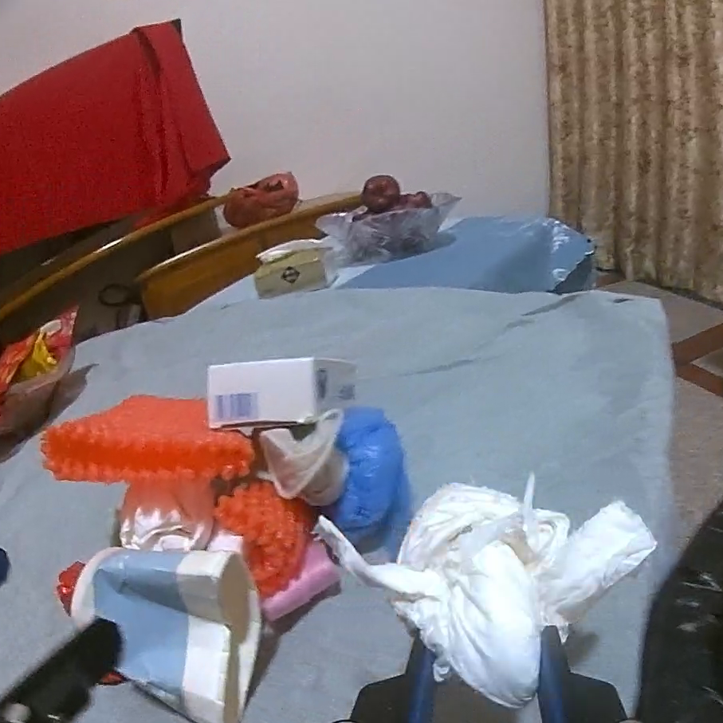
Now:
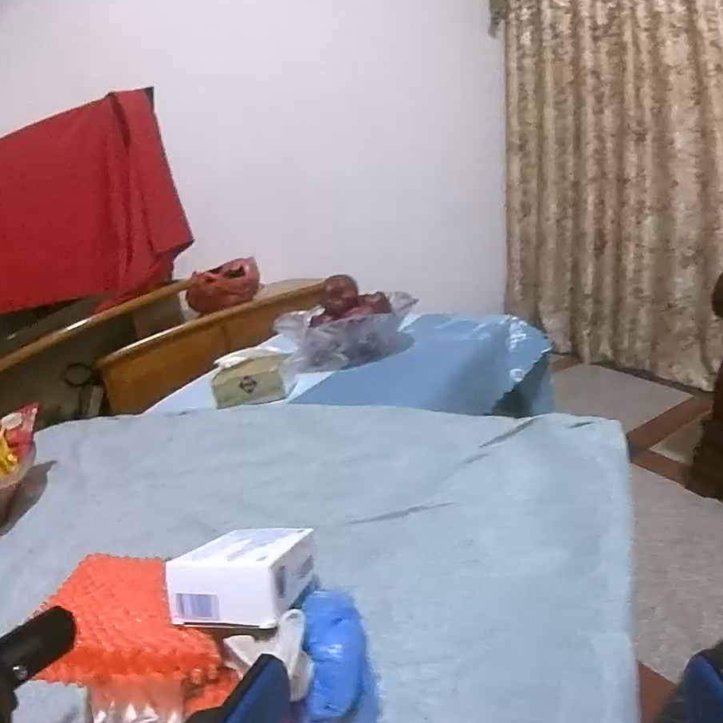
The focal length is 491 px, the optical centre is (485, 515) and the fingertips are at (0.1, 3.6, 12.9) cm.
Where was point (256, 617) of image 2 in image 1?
[294, 411]
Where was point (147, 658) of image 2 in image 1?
[180, 449]
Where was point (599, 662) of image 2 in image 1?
[640, 479]
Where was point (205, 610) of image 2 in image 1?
[244, 409]
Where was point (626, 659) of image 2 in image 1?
[665, 481]
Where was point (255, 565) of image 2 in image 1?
[296, 362]
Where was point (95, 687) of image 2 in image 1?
[125, 496]
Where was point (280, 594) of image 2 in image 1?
[320, 395]
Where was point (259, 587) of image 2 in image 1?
[300, 379]
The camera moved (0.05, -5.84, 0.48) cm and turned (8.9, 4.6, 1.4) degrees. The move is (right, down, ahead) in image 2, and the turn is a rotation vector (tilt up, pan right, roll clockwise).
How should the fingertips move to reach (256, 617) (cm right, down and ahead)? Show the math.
Same point in image 1: (294, 411)
Lens distortion: too large to triangulate
Estimated depth ≈ 19.9 cm
Right of the camera ≈ -10.3 cm
Down from the camera ≈ 4.5 cm
Offset = (right, down, depth) - fingertips = (-10.3, 4.5, 19.9) - (0.1, 3.6, 12.9) = (-10.4, 0.9, 7.0) cm
Between the fingers? no
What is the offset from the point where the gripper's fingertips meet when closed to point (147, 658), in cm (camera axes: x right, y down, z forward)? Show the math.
Same point in image 1: (180, 449)
Lens distortion: too large to triangulate
Estimated depth ≈ 17.4 cm
Right of the camera ≈ -15.1 cm
Down from the camera ≈ 6.3 cm
Offset = (right, down, depth) - fingertips = (-15.1, 6.3, 17.4) - (0.1, 3.6, 12.9) = (-15.2, 2.7, 4.5) cm
Between the fingers? no
